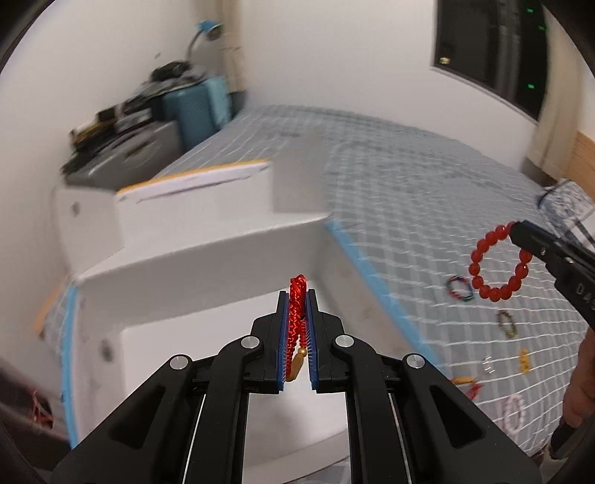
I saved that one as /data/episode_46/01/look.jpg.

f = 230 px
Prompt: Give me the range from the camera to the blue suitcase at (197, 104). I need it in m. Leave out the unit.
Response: 0.769

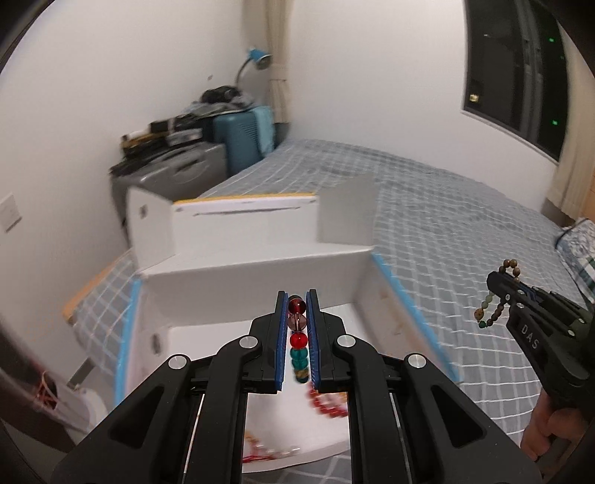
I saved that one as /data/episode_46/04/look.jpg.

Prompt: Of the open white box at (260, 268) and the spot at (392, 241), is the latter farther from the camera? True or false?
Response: true

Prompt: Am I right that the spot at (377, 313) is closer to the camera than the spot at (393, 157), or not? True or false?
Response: true

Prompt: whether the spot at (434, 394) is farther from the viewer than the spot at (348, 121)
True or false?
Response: false

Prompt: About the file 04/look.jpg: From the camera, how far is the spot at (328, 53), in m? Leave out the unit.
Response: 0.902

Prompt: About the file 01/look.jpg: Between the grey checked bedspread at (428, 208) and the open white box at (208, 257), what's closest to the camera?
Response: open white box

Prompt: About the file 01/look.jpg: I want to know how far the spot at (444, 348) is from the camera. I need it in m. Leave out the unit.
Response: 0.273

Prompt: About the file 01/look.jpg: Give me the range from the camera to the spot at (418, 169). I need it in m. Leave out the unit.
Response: 0.745

